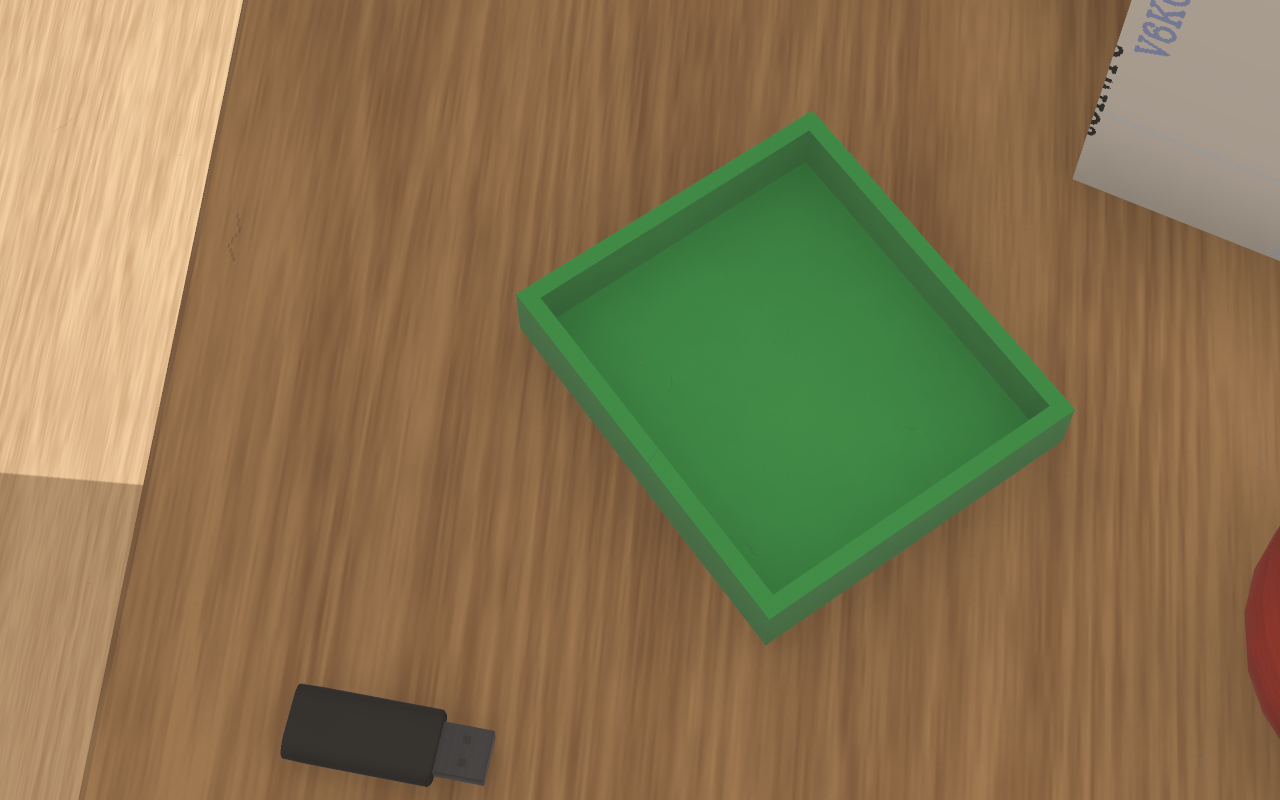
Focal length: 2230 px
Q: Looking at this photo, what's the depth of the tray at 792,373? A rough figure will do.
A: Approximately 55cm.
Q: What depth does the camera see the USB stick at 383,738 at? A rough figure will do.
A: Approximately 50cm.
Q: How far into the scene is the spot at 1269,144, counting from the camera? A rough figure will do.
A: Approximately 52cm.
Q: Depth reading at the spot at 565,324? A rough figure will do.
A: Approximately 55cm.
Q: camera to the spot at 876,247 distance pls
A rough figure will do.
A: Approximately 56cm.
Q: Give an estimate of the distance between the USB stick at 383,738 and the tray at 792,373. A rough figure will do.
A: Approximately 13cm.
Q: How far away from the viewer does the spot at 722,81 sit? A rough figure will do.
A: Approximately 59cm.
